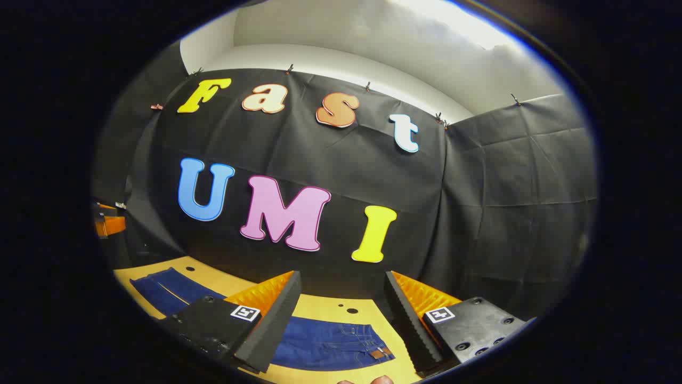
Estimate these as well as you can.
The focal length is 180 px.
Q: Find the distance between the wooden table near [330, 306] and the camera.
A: 60.5cm
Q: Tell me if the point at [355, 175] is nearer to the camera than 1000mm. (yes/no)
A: yes
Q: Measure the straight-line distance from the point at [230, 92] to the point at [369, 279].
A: 141.9cm
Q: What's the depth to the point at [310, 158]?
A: 75.8cm
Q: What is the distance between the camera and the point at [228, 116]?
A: 66.5cm
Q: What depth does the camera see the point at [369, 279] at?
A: 77.3cm
